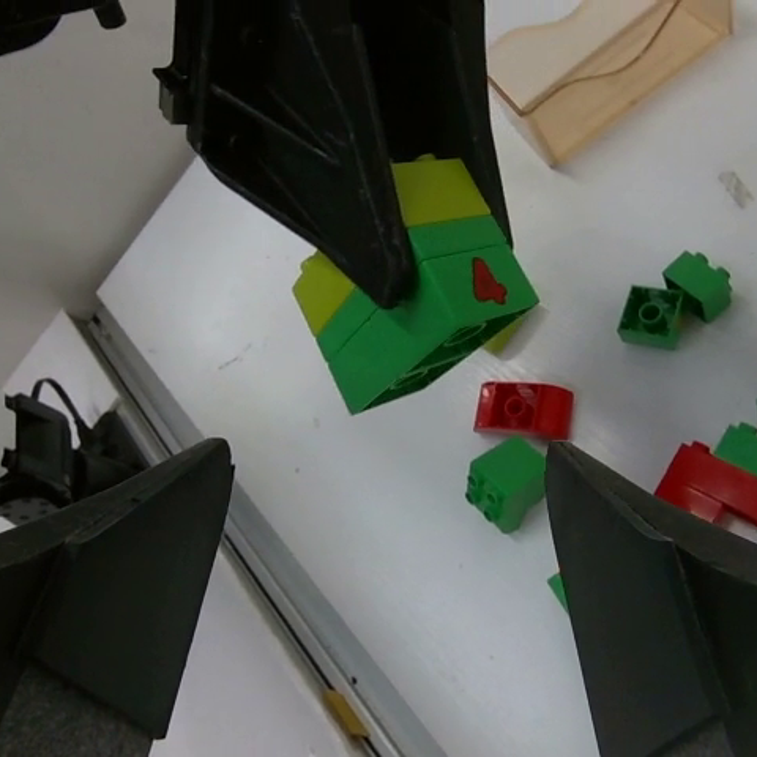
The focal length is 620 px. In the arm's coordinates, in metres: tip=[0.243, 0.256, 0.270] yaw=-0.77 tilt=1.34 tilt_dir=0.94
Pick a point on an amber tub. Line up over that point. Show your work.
Amber tub: pixel (609, 73)
Spot straight below the gripper: (619, 572)
Error right in the picture ≈ 0.047 m
Error up in the picture ≈ 0.318 m
Picture right, in the arm's axes = (cos(yaw), sin(yaw)) = (cos(-0.77), sin(-0.77)) = (0.718, -0.696)
Picture up, in the arm's axes = (-sin(yaw), cos(yaw)) = (0.696, 0.718)
Move = error right × picture right + error up × picture up = 0.047 × (0.718, -0.696) + 0.318 × (0.696, 0.718) = (0.255, 0.196) m
Target = tip + move = (0.243, 0.256) + (0.255, 0.196) = (0.498, 0.452) m
Distance to move = √(0.255² + 0.196²) = 0.322 m
Lined up before moving (within 0.02 m)? 0.322 ≥ 0.02, so no
